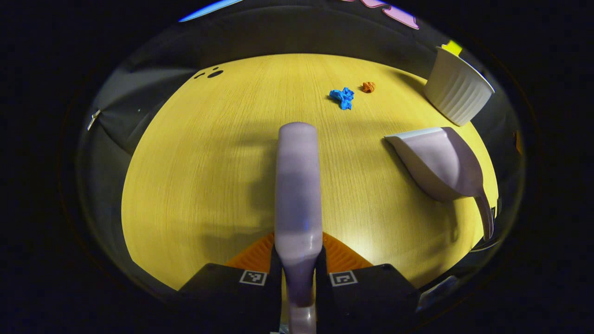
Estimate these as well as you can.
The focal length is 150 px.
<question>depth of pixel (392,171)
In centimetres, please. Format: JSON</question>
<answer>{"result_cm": 16.7}</answer>
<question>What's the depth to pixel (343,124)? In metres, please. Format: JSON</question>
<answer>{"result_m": 0.203}</answer>
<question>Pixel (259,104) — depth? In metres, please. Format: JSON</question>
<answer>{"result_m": 0.229}</answer>
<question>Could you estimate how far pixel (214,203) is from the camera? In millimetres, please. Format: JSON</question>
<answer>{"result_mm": 153}</answer>
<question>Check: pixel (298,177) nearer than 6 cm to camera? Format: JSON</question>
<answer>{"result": false}</answer>
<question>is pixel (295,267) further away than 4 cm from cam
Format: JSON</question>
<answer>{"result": true}</answer>
